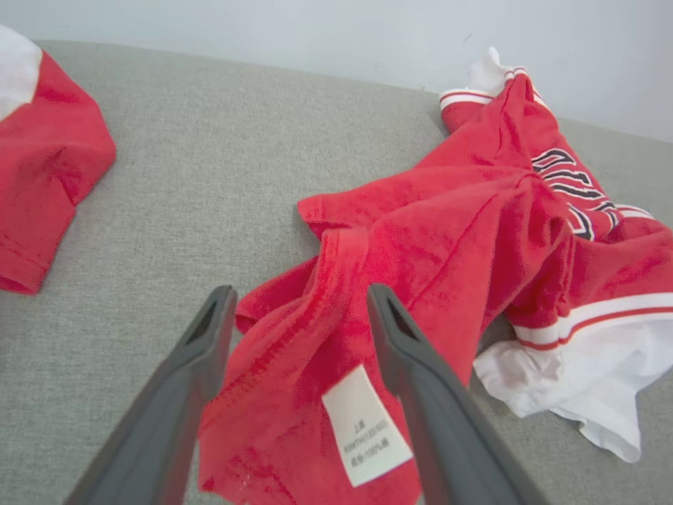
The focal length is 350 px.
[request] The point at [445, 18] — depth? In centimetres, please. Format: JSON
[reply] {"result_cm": 49.9}
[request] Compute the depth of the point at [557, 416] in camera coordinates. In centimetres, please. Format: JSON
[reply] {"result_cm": 20.1}
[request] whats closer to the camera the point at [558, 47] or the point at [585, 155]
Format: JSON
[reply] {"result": "point at [585, 155]"}
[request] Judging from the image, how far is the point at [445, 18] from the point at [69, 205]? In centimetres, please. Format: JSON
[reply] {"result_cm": 54.2}
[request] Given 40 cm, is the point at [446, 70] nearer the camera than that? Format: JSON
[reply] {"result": false}
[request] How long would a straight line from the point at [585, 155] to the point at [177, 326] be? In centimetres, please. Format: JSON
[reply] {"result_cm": 42.7}
